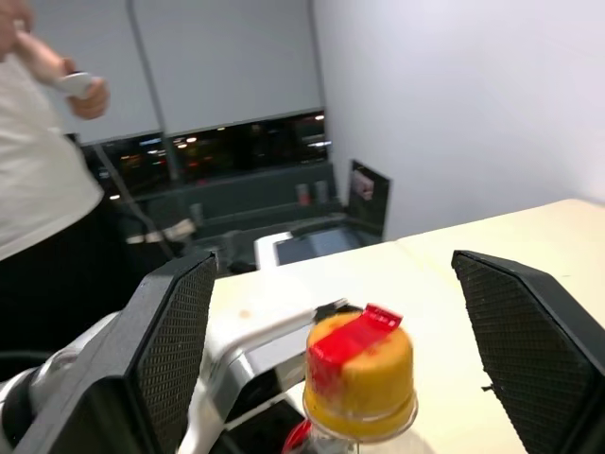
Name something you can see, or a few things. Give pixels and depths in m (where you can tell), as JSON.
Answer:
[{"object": "person", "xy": [38, 188]}, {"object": "yellow cap", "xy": [361, 375], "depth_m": 0.103}]

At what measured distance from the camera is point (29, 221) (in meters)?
0.659

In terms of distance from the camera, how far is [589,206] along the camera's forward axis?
682 mm

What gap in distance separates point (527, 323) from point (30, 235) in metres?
0.784

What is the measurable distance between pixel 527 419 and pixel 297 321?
0.084 metres

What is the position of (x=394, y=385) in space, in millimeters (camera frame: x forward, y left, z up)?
(106, -27, -45)

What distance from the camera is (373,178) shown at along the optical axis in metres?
0.926

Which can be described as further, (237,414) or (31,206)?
(31,206)

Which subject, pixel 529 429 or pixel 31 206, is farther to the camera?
pixel 31 206

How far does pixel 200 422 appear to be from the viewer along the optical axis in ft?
0.483

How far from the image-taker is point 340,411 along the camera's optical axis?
0.109 metres

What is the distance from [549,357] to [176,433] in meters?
0.070

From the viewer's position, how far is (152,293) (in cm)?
7.3

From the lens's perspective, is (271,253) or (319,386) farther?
(271,253)

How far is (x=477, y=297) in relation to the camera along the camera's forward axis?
0.092 m

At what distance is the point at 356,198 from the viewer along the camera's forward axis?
1027mm

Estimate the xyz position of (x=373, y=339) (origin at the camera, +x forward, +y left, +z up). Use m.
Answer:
(0.112, -0.023, -0.034)

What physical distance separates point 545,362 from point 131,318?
0.075m
